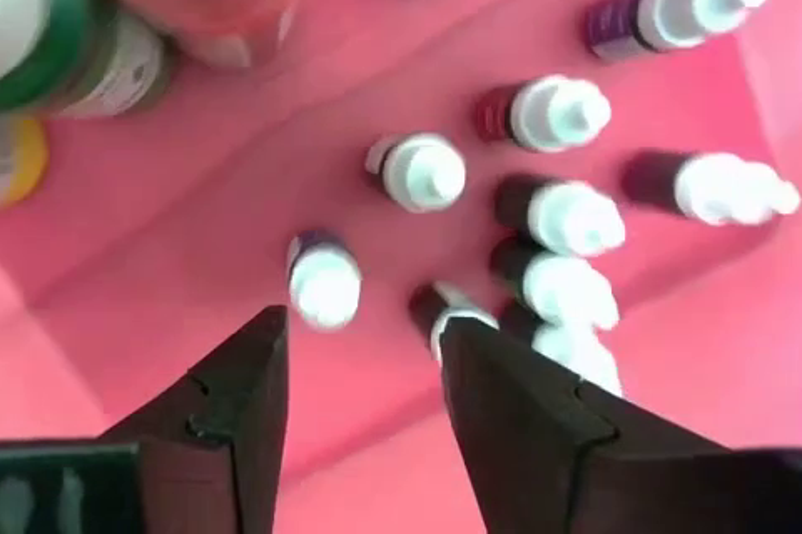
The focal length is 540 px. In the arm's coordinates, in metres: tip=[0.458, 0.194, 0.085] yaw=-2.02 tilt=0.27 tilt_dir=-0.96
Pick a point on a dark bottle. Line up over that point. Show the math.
Dark bottle: pixel (324, 281)
Where the gripper would land: (356, 312)
Gap right in the image ≈ -0.007 m
Gap up in the image ≈ 0.007 m
Image right, in the arm's axes = (cos(yaw), sin(yaw)) = (cos(-2.02), sin(-2.02)) = (-0.434, -0.901)
Image up, in the arm's axes = (-sin(yaw), cos(yaw)) = (0.901, -0.434)
Move = gap right * image right + gap up * image up = -0.007 * (-0.434, -0.901) + 0.007 * (0.901, -0.434) = (0.009, 0.003) m
Goal = tip + move = (0.458, 0.194) + (0.009, 0.003) = (0.467, 0.197) m
Distance to move = sqrt(0.009^2 + 0.003^2) = 0.009 m
Lined up before the move (within 0.02 m)? 0.009 < 0.02, so yes
